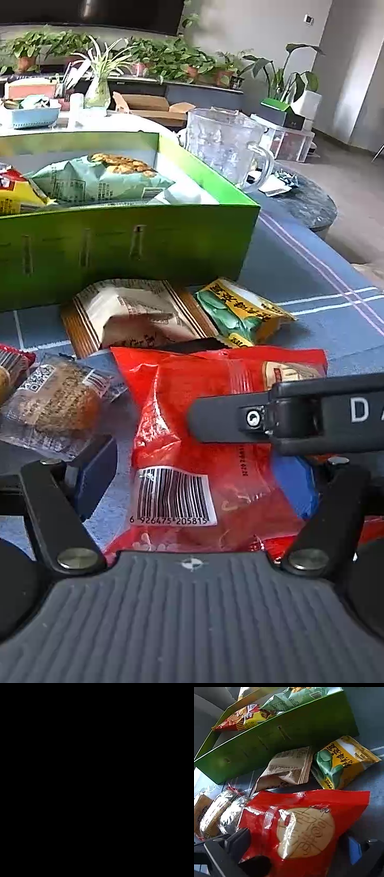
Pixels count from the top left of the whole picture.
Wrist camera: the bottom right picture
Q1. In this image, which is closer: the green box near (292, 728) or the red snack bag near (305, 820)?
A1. the red snack bag

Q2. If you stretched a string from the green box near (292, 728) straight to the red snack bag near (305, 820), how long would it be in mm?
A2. ~143 mm

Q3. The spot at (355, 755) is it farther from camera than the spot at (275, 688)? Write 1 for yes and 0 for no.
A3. 0

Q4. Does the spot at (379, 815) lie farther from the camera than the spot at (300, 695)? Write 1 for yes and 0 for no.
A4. 0

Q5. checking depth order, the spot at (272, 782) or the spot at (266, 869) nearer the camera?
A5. the spot at (266, 869)

